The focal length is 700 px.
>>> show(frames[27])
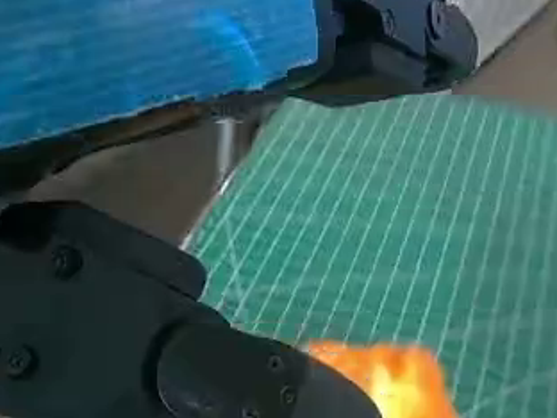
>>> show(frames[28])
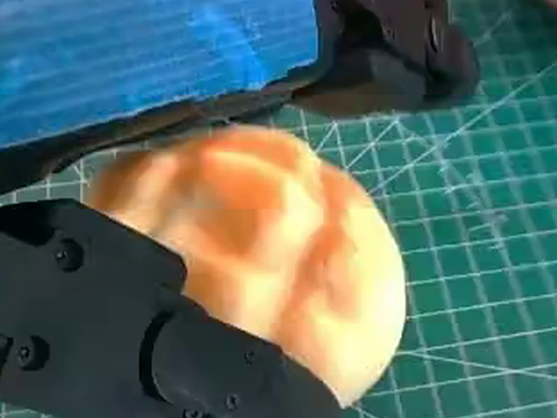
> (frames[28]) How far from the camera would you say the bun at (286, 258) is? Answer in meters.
0.133 meters
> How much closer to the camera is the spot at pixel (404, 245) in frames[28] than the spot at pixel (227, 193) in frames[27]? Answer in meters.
0.167 meters
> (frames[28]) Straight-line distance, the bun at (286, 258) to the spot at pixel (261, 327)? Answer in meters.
0.014 meters
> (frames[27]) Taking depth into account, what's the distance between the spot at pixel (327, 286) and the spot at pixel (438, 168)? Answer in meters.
0.109 meters
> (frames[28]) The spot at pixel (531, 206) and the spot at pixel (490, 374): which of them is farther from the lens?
the spot at pixel (531, 206)
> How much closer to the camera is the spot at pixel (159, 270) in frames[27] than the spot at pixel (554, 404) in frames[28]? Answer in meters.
0.066 meters
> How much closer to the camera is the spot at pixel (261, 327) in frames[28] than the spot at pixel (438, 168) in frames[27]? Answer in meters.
0.256 meters
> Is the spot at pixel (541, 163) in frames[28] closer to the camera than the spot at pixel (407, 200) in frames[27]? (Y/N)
Y
